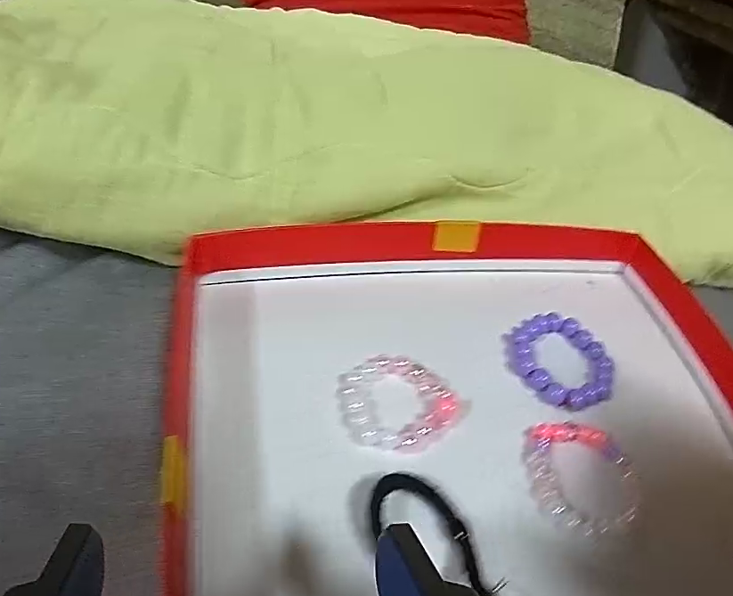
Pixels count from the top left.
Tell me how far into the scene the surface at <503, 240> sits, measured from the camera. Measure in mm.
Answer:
295
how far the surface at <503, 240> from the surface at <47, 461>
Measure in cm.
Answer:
24.8
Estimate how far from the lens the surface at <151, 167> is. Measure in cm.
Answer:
25.3
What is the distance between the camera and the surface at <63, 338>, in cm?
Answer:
22.8
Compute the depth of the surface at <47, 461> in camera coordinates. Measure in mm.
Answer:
175
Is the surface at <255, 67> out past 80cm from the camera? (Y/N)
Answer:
N
